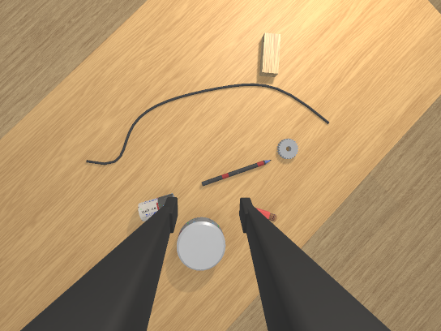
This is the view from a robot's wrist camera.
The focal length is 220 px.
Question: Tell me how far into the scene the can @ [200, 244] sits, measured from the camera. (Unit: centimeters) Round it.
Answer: Roughly 38 cm

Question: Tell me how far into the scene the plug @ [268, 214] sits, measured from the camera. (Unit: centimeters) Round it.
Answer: Roughly 41 cm

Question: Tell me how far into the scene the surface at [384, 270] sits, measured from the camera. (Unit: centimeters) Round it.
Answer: Roughly 150 cm

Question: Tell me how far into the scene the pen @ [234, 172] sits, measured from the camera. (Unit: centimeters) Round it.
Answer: Roughly 41 cm

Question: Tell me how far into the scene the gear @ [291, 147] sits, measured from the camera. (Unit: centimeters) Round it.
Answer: Roughly 42 cm

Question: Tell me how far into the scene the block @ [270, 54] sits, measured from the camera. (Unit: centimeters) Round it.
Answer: Roughly 39 cm

